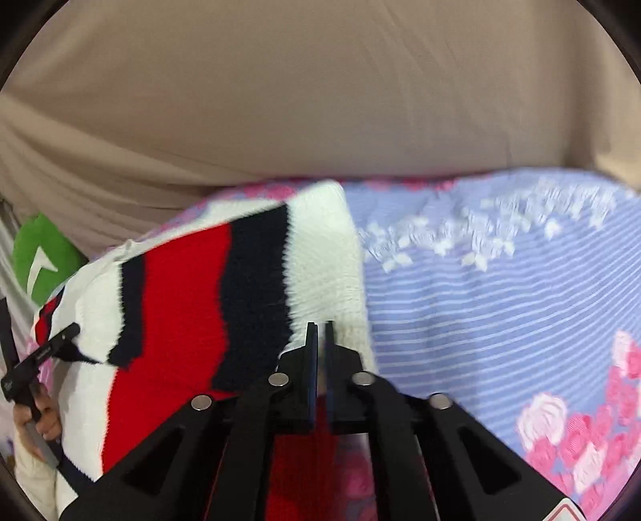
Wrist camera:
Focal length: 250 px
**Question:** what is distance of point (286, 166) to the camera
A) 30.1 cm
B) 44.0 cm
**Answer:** A

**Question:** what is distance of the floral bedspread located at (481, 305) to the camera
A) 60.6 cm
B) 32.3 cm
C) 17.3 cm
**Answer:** C

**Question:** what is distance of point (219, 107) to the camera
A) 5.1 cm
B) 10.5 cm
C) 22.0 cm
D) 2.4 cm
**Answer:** C

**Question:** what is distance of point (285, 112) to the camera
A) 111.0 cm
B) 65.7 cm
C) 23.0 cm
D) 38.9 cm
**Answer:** C

